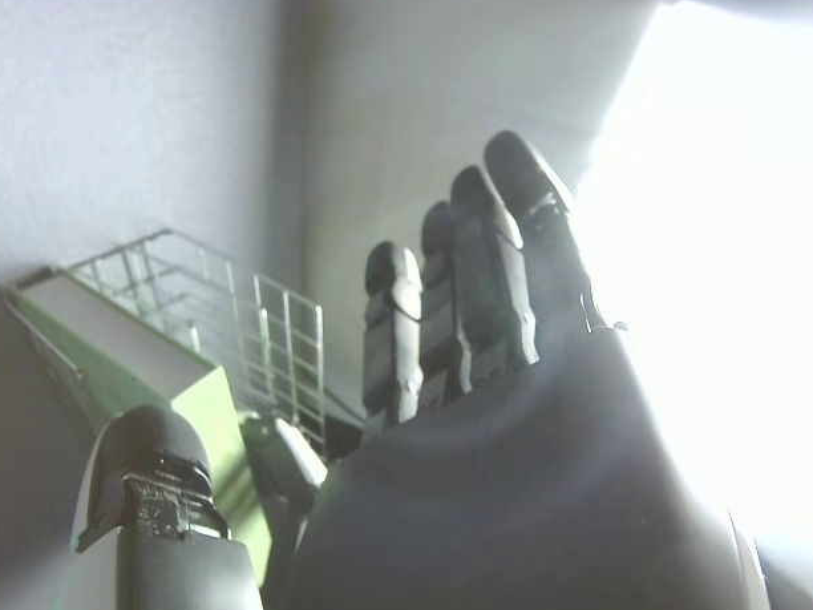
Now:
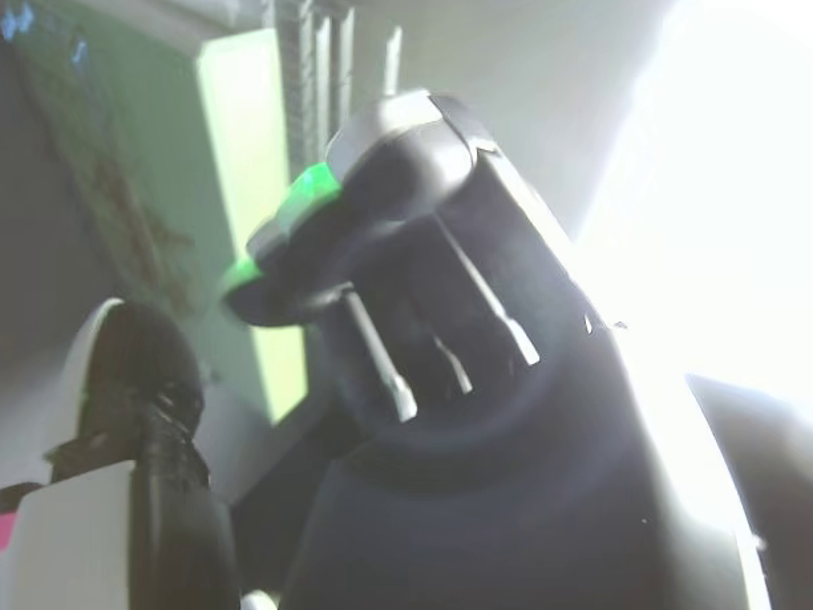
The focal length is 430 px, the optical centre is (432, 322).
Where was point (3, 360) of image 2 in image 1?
[5, 550]
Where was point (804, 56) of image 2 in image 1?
[658, 263]
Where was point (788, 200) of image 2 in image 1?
[674, 362]
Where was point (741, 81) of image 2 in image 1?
[616, 280]
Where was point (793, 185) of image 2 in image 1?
[675, 351]
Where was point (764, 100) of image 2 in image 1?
[636, 292]
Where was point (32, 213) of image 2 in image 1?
[49, 426]
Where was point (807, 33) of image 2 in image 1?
[655, 248]
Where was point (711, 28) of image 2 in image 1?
[585, 246]
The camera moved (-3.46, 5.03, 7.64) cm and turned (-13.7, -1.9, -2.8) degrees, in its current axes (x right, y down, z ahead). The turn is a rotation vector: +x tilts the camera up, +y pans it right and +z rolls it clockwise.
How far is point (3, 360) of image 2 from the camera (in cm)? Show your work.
Same point in image 1: (5, 550)
Lens distortion: too large to triangulate
Depth ≈ 27.2 cm
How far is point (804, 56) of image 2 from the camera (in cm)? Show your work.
Same point in image 1: (658, 263)
Lens distortion: too large to triangulate
Depth ≈ 29.6 cm
